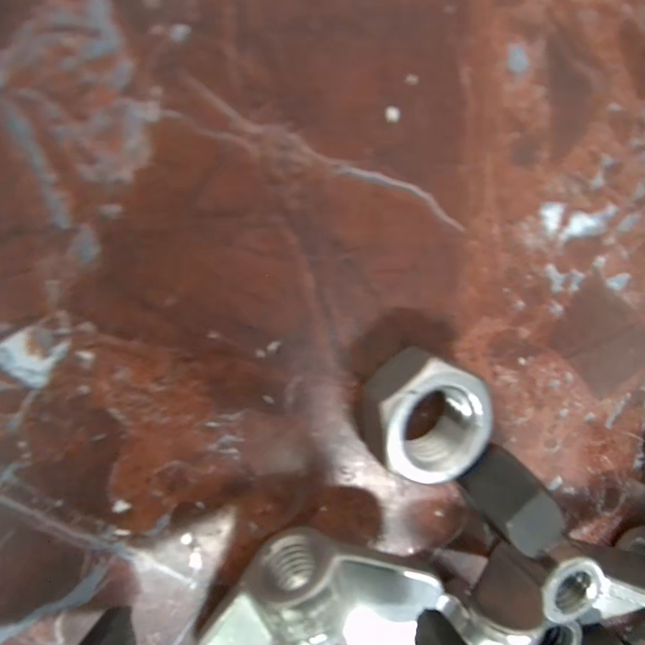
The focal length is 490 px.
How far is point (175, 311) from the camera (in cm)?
8.9
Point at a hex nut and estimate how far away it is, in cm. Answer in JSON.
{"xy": [430, 459], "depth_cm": 10.1}
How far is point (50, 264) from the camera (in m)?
0.082
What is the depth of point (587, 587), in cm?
11.7
